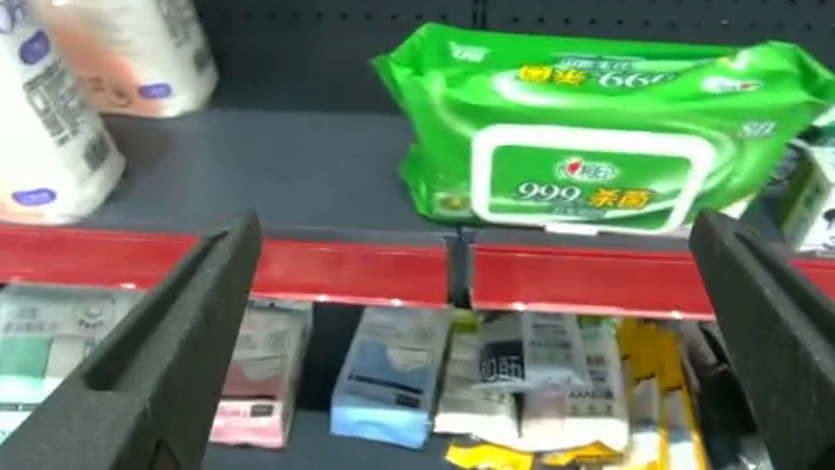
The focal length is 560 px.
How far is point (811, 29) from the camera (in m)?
0.527
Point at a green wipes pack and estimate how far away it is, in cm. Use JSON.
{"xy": [589, 135], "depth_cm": 27.6}
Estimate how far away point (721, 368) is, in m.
0.707
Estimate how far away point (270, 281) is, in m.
0.366
